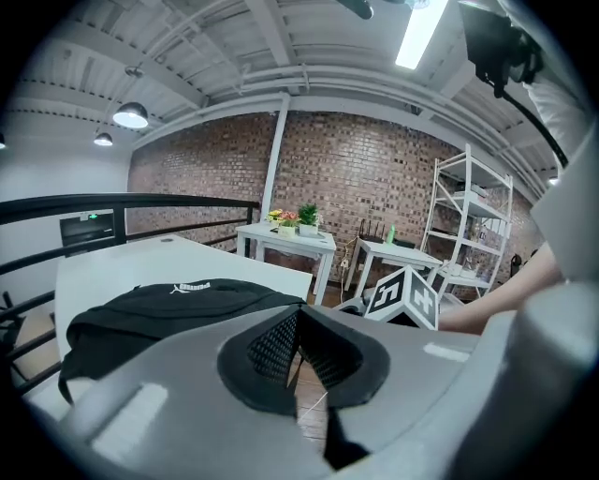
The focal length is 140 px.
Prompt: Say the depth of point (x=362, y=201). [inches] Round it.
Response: 66 in.

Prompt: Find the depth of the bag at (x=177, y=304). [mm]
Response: Around 185 mm.

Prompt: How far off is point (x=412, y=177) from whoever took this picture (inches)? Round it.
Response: Maybe 58 in.

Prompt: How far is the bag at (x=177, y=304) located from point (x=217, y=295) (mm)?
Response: My estimate is 75 mm.

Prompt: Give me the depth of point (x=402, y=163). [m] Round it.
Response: 1.47 m from the camera.

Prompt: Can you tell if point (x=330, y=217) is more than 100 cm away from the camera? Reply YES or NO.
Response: YES.

